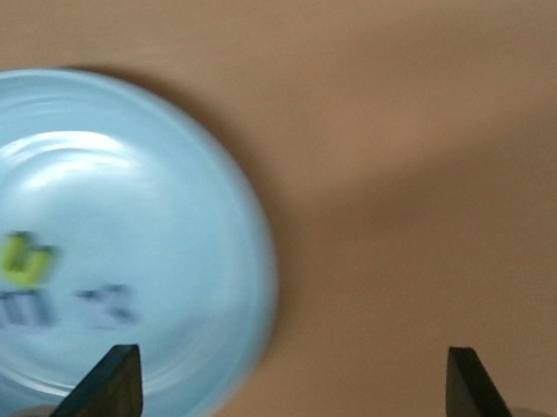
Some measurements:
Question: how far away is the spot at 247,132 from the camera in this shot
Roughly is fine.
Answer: It's about 26 cm away.

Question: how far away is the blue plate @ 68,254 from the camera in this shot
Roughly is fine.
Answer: I'd estimate 28 cm.

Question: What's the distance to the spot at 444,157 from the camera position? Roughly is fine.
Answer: Roughly 26 cm.

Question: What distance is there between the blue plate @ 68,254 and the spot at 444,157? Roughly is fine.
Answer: Roughly 20 cm in a straight line.

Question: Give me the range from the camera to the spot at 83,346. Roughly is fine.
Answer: Roughly 30 cm from the viewpoint.

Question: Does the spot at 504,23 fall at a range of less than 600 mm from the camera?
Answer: Yes

